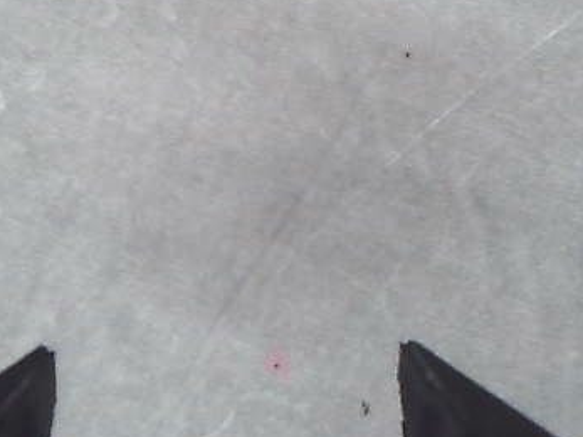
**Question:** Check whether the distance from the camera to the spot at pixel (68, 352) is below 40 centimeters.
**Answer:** Yes

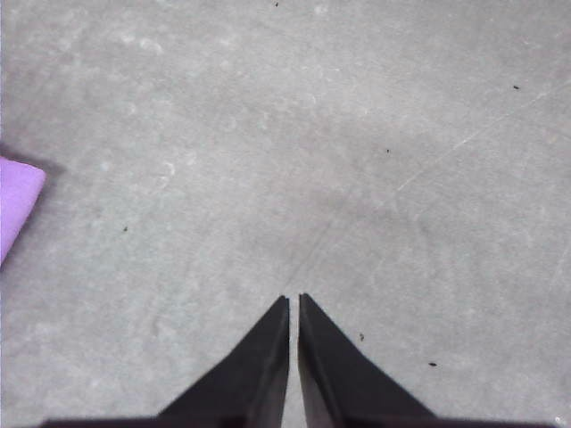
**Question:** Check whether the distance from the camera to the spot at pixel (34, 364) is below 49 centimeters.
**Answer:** Yes

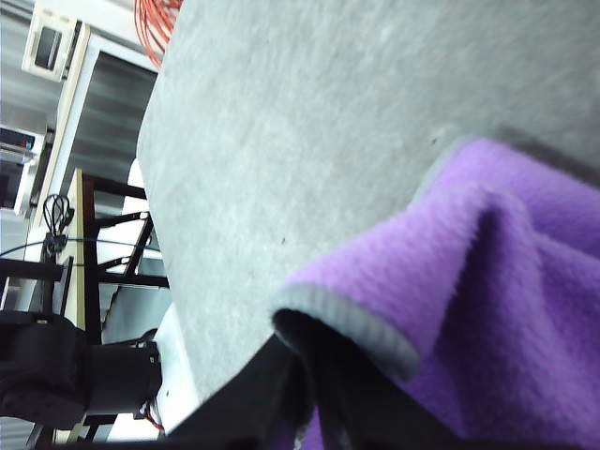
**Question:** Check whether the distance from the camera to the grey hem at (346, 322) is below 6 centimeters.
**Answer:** No

